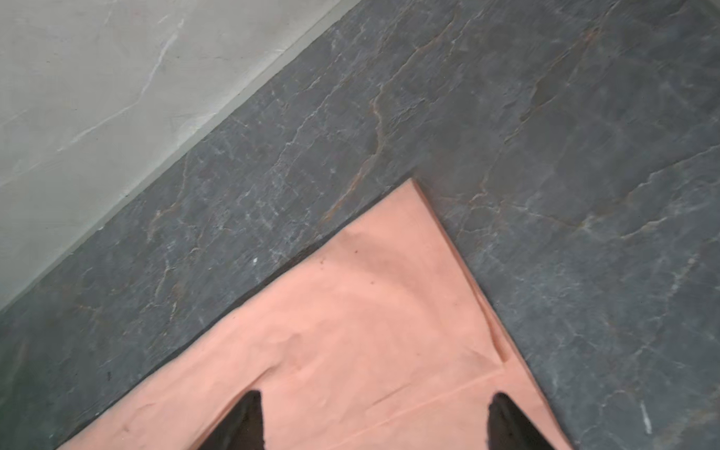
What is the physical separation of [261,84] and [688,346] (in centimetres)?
39.8

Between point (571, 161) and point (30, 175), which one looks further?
point (30, 175)

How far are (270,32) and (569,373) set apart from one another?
0.380m

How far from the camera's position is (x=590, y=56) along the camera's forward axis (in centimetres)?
22.9

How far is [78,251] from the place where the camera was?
0.475 m

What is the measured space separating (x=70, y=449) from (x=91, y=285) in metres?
0.162

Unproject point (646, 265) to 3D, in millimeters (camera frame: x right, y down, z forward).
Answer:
(168, 22, 199)

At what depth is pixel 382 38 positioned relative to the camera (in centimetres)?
31.2

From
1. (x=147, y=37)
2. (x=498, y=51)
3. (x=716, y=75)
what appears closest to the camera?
(x=716, y=75)

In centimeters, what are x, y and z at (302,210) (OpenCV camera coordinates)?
(-5.2, -1.3, 32.1)

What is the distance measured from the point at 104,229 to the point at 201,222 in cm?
17.2

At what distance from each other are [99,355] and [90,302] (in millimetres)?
64

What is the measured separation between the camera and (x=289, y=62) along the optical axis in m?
0.360

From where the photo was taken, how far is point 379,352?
26.6 cm

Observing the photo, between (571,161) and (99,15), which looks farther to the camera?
(99,15)

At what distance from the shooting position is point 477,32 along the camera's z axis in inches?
10.63

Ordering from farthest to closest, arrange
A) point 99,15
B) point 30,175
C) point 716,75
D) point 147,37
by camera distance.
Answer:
point 30,175
point 147,37
point 99,15
point 716,75

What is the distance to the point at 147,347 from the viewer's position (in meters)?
0.384

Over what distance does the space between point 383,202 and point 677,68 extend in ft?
0.686

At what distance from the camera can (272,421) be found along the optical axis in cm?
29.8

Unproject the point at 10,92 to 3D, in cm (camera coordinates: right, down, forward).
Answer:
(-30.8, -11.1, 32.3)

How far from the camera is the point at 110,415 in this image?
0.381 meters

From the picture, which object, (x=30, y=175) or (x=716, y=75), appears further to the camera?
(x=30, y=175)
